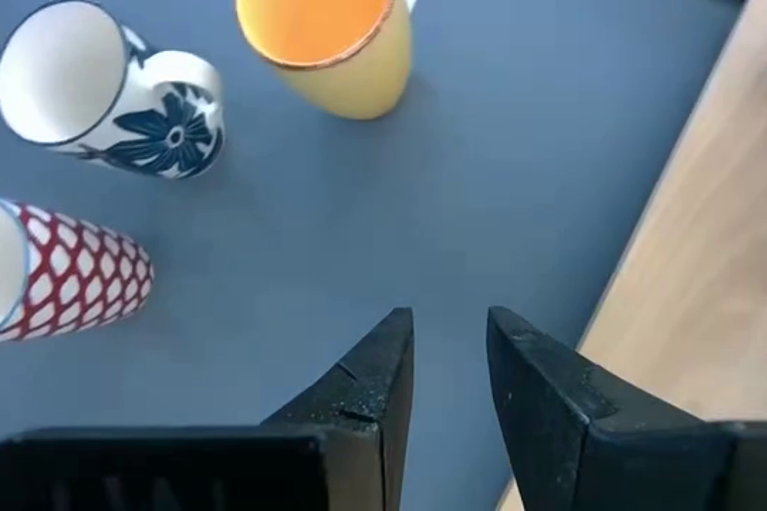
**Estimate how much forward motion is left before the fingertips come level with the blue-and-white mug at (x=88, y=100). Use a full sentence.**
Projected onto the approach axis, the distance from the fingertips to the blue-and-white mug at (x=88, y=100) comes to 7.5 inches.

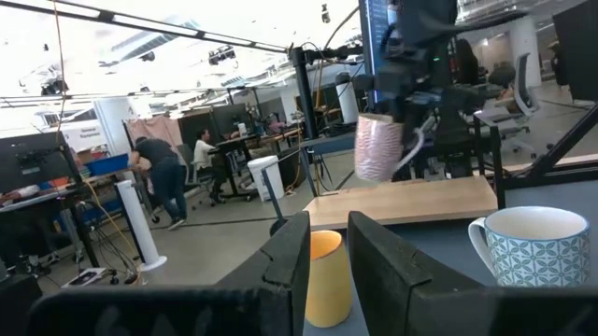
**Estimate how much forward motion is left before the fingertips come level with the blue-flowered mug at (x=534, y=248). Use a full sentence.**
Projected onto the approach axis, the distance from the fingertips to the blue-flowered mug at (x=534, y=248) comes to 3.7 inches.

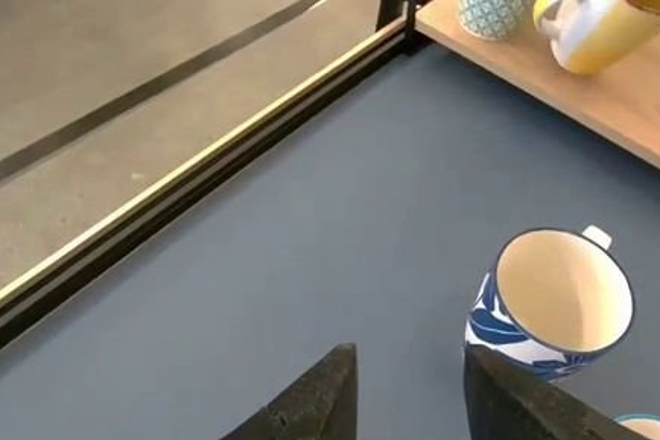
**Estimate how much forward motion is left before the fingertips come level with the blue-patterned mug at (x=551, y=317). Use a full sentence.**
Projected onto the approach axis, the distance from the fingertips to the blue-patterned mug at (x=551, y=317) comes to 7.7 inches.

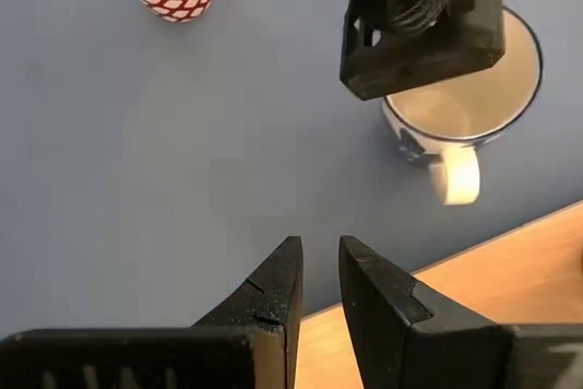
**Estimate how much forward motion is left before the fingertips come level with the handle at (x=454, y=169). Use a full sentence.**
Projected onto the approach axis, the distance from the fingertips to the handle at (x=454, y=169) comes to 4.0 inches.

